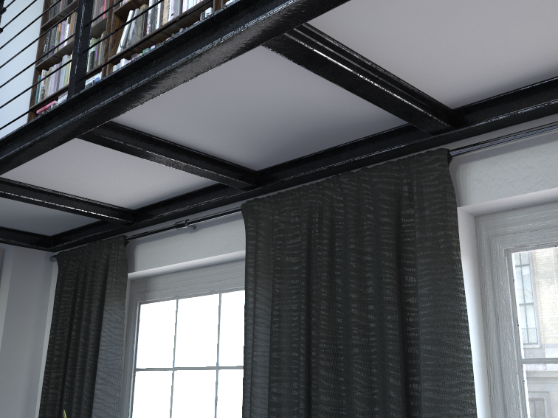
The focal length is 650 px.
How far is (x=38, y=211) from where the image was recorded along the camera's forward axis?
3326 millimetres

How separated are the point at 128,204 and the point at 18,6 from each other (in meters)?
1.79

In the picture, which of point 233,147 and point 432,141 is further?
point 233,147

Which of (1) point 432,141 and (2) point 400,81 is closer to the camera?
(2) point 400,81

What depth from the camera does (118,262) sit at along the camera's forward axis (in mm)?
3242

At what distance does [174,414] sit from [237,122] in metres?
1.57

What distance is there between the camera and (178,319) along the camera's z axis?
3.19 meters

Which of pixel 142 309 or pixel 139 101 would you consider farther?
pixel 142 309

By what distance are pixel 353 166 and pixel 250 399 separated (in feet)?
3.02

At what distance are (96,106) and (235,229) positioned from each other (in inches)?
41.3

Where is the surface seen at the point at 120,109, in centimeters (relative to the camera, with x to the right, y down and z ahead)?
(-47, -30, 193)

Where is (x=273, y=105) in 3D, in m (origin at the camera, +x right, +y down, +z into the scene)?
(-0.02, -0.33, 2.08)

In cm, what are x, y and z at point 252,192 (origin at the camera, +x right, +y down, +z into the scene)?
(-11, -7, 272)

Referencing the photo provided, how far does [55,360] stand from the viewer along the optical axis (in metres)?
3.42

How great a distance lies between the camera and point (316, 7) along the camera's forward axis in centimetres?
141

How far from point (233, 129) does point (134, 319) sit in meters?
1.55

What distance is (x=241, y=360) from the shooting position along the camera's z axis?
2839 mm

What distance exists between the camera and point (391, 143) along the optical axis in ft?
7.45

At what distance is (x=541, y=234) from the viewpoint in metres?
2.02

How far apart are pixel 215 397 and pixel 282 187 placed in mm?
984

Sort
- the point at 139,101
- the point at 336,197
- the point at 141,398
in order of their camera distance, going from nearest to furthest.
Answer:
the point at 139,101, the point at 336,197, the point at 141,398

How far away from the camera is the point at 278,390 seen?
7.56ft

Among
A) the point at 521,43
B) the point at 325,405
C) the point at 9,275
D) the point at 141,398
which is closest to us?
the point at 521,43
